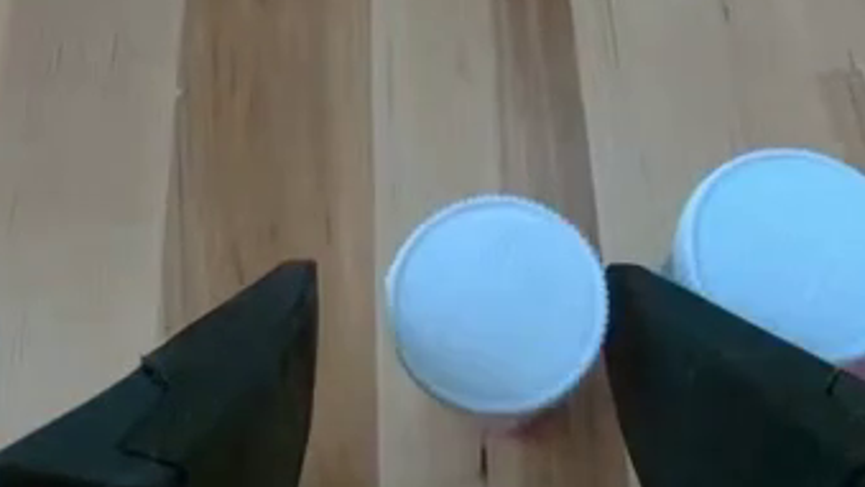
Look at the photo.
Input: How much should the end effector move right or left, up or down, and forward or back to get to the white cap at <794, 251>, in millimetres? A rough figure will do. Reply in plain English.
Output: Looks like 35mm right, 13mm up and 11mm back.
